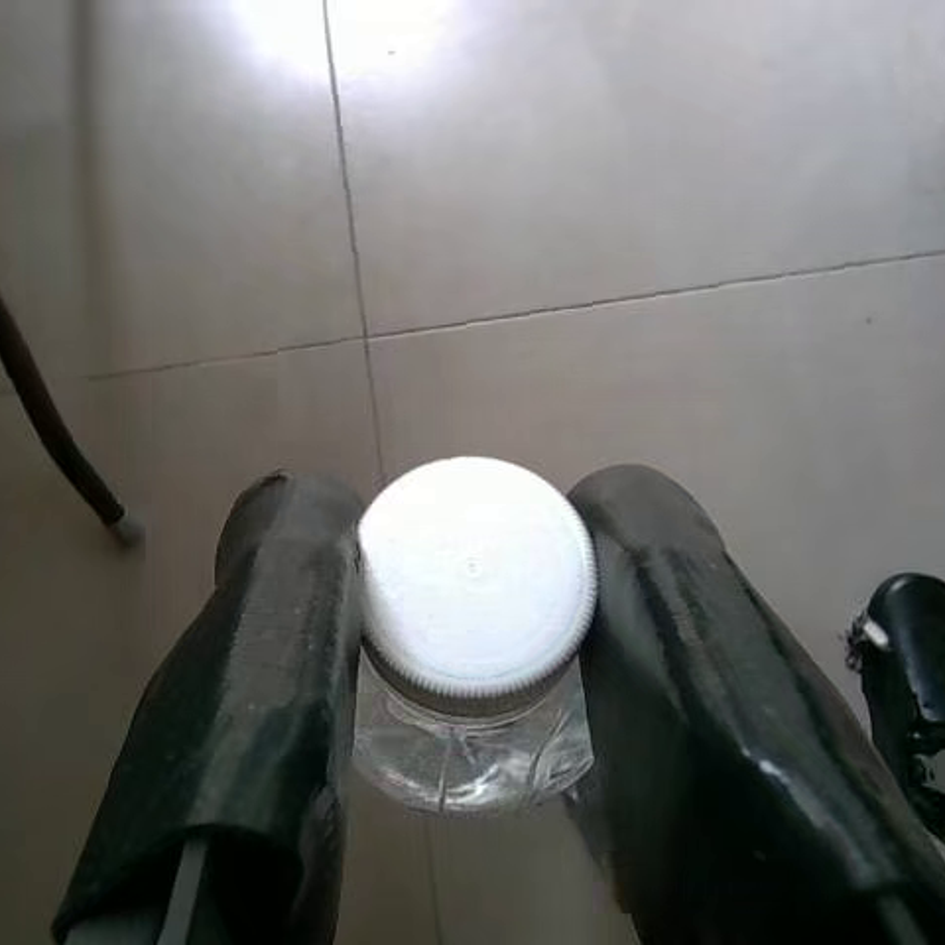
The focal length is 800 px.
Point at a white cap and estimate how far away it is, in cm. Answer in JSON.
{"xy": [479, 583], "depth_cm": 8.5}
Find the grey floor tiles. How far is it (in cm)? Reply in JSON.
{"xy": [601, 178], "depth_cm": 67.6}
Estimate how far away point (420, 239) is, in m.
0.696
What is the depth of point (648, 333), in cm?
66.9
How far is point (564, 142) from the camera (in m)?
0.680
